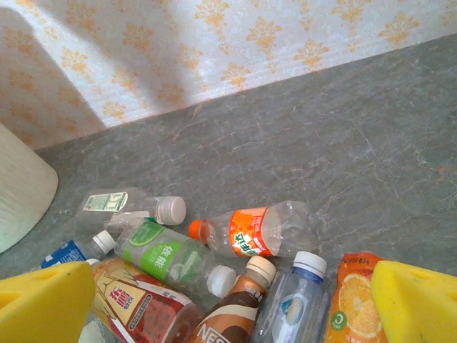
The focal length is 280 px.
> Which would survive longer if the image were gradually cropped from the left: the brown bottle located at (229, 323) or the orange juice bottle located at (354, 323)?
the orange juice bottle
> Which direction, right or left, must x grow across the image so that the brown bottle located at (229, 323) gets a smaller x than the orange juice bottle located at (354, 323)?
right
